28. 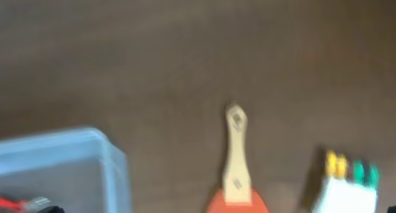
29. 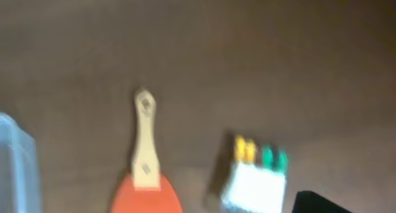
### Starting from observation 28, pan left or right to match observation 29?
right

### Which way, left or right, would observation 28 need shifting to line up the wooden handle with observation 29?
left

